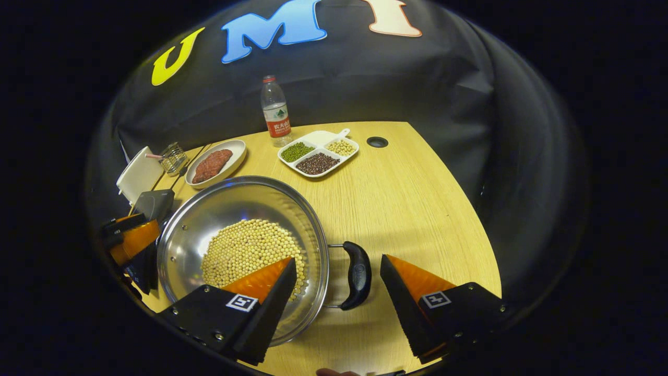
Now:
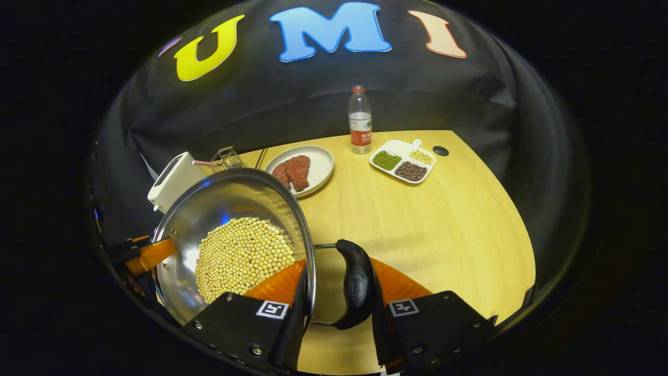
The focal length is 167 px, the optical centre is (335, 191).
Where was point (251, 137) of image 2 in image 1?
[199, 133]
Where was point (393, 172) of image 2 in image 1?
[294, 164]
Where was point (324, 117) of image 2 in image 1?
[257, 111]
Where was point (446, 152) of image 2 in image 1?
[385, 144]
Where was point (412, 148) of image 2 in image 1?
[335, 138]
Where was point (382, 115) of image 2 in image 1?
[316, 106]
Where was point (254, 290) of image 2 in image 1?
on the gripper
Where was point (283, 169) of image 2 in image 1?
[206, 163]
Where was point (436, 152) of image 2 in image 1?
[370, 143]
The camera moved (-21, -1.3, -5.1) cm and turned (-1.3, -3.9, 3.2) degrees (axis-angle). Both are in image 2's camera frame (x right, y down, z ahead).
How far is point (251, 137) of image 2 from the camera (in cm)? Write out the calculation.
Match in image 1: (199, 133)
Lens distortion: too large to triangulate
Depth by eye ≈ 54.2 cm
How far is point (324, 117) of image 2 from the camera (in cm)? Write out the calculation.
Match in image 1: (257, 111)
Lens distortion: too large to triangulate
Depth by eye ≈ 51.1 cm
